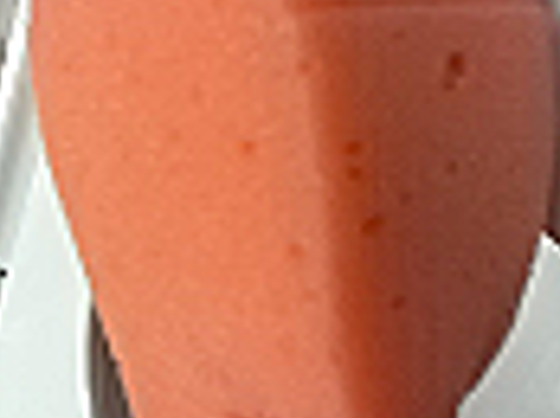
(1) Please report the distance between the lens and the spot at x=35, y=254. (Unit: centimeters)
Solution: 29.2 centimeters
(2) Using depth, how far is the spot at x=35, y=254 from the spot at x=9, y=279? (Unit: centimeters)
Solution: 3.6 centimeters
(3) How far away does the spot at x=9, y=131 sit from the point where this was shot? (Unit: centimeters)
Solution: 28.4 centimeters
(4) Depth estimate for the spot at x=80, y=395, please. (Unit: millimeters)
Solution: 280 millimeters
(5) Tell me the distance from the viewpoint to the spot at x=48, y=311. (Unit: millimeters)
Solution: 294 millimeters
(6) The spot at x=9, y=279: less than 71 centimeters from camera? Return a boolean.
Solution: True
